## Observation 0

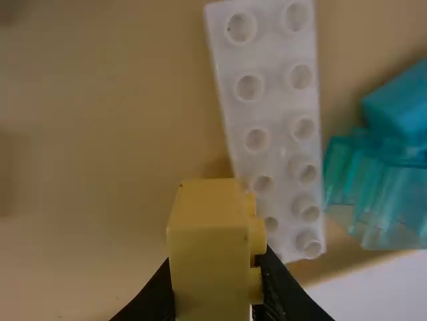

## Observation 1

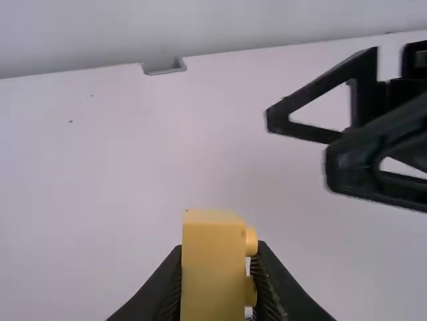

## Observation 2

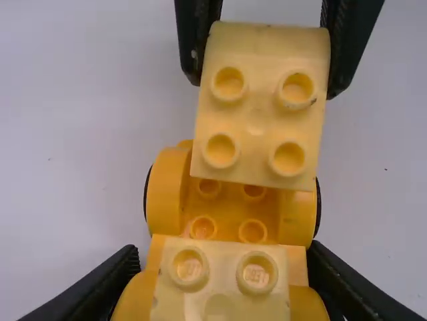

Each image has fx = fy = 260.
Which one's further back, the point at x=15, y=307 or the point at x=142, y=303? point at x=15, y=307
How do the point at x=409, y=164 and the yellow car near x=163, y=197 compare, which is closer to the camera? yellow car near x=163, y=197
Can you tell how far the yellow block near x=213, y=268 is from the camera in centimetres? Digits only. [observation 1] 7.4
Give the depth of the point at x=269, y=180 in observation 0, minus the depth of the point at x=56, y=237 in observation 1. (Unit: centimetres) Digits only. -15.7
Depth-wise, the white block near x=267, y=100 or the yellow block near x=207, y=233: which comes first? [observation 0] yellow block
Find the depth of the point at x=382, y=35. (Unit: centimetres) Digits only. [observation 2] 18.3
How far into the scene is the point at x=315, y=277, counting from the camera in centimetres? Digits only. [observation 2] 8.0
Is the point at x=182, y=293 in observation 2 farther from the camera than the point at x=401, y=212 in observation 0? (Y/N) N
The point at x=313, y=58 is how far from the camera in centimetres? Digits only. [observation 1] 49.1
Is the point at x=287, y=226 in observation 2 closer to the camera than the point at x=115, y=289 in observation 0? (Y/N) Y
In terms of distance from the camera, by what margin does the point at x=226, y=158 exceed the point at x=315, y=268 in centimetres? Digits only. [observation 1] 5.0
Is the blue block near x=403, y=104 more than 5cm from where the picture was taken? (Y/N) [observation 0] Y
